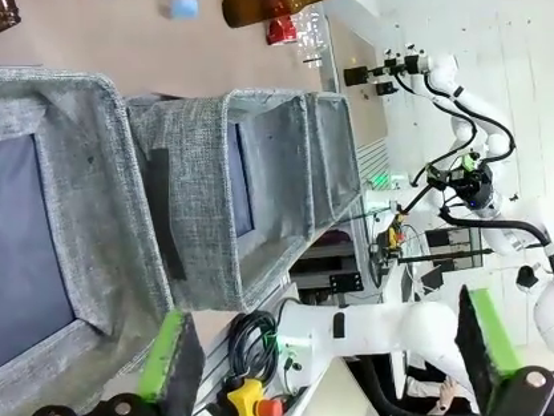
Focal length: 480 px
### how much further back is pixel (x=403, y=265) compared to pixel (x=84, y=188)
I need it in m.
Approximately 2.03 m.

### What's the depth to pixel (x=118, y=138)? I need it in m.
Depth: 0.35 m.

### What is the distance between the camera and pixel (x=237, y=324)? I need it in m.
0.90 m, roughly.

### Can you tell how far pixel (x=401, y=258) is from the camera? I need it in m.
It's about 2.38 m away.

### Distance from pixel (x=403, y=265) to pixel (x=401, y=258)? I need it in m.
I get 0.06 m.

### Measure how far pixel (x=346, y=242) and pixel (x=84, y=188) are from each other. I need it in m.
Somewhere around 1.80 m.

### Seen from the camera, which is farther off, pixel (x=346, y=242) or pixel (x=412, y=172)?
Pixel (x=412, y=172) is further.

